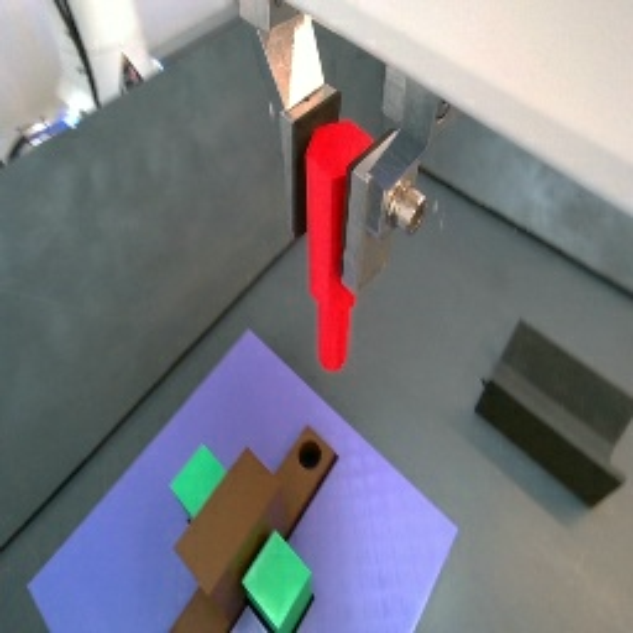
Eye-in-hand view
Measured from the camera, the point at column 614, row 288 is 47.9 cm away.
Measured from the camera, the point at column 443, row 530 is 29.6 cm away.
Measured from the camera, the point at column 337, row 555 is 28.9 cm away.
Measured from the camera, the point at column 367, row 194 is 11.2 cm away.
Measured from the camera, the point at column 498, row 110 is 6.2 cm away.
